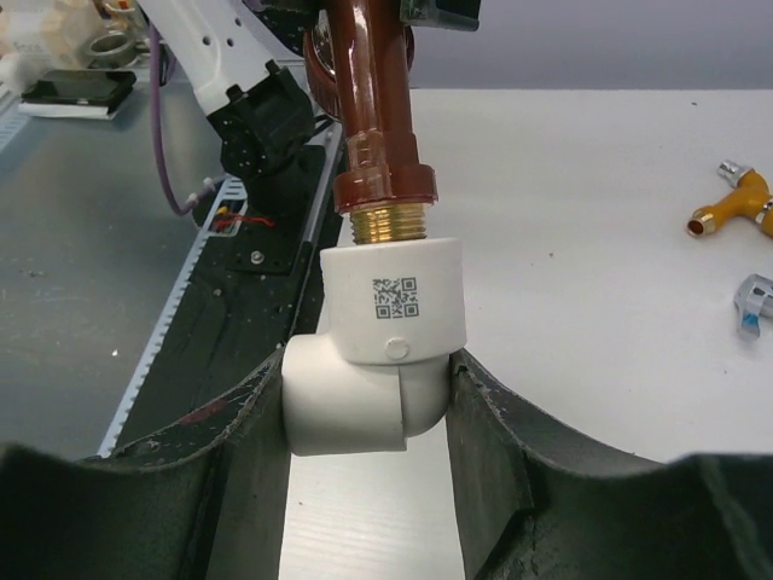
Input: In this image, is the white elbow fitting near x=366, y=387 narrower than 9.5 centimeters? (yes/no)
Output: yes
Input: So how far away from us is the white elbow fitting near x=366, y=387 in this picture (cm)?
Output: The white elbow fitting near x=366, y=387 sits about 12.6 centimeters away.
